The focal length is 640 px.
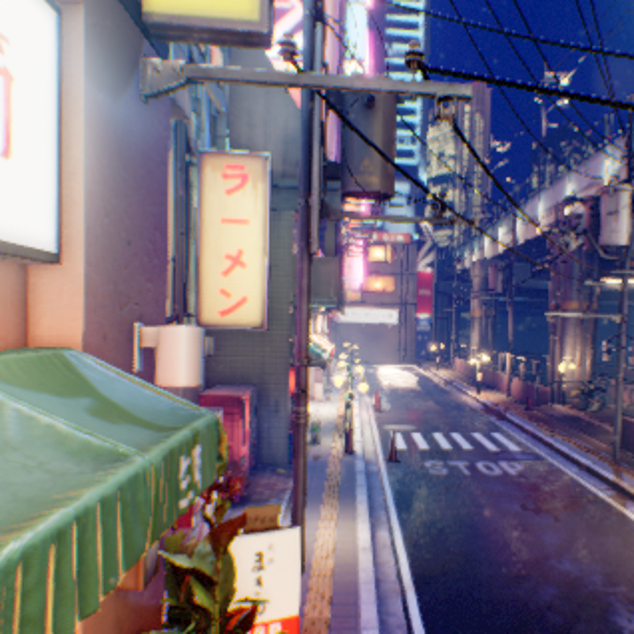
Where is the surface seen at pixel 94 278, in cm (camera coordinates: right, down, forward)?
(-122, -20, 389)

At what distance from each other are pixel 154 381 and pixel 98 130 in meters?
1.88

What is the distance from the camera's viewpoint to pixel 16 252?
129 inches

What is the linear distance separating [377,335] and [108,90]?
195 ft

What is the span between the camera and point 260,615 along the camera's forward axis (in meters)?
6.18

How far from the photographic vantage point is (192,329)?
4.51 m

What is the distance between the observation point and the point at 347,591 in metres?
8.71

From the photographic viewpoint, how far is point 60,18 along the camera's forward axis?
374cm

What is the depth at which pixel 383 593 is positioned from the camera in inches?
356

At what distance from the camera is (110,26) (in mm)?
4115

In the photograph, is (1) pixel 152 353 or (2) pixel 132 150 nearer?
(2) pixel 132 150

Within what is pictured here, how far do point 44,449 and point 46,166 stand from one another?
179cm

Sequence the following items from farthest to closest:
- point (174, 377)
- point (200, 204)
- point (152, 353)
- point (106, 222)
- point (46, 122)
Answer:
point (200, 204) > point (152, 353) > point (174, 377) > point (106, 222) > point (46, 122)

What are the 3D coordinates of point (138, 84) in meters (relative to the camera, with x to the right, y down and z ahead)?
(-1.14, -1.52, 4.61)

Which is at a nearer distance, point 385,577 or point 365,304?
point 385,577

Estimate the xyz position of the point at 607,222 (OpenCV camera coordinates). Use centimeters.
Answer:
(803, -259, 1675)

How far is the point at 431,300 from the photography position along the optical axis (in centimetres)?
6485

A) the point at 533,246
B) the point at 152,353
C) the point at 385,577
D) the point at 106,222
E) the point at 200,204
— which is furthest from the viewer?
the point at 533,246

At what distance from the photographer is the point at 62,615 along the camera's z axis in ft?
5.74

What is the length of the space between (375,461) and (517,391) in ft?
54.5

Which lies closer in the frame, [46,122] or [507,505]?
[46,122]

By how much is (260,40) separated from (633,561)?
9.95m

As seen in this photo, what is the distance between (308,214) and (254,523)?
473cm
